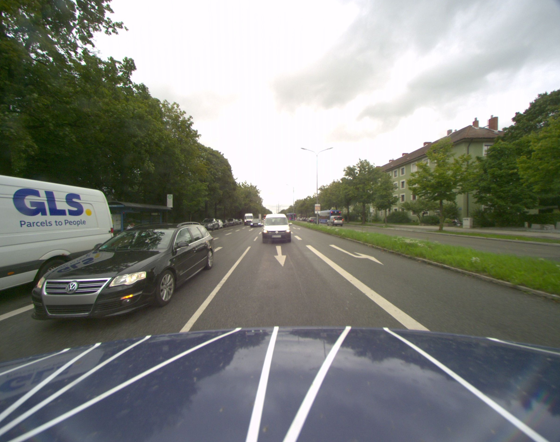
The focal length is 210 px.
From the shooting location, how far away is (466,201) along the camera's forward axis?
104 ft

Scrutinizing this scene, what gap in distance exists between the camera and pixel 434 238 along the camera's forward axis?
1760cm

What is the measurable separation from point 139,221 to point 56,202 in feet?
80.6

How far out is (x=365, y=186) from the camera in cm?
3707

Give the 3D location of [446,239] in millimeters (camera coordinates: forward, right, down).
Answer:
(15864, 12277, 1400)

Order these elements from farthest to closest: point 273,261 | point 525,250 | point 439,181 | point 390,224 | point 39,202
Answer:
point 390,224
point 439,181
point 525,250
point 273,261
point 39,202

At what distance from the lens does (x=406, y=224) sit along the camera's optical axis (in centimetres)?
3594

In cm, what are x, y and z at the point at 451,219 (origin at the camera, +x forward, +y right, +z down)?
(3220, 2554, -25)

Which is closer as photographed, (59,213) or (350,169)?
(59,213)

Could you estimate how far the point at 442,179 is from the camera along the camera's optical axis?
1907 cm

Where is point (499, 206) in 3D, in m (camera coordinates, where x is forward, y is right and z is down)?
(20.33, 20.64, -1.41)

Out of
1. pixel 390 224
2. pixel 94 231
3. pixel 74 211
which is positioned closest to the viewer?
pixel 74 211

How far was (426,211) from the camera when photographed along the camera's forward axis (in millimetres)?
32283

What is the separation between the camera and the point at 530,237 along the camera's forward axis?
16.3 metres

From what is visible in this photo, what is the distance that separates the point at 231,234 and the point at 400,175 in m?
42.0

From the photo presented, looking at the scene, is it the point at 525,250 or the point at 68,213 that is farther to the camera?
the point at 525,250

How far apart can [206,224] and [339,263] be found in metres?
23.6

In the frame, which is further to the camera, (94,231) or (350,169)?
(350,169)

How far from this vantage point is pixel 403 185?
46965mm

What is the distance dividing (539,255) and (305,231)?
655 inches

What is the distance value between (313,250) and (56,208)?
918 cm

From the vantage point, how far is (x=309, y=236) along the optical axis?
17426 mm

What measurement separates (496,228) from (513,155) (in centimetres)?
716
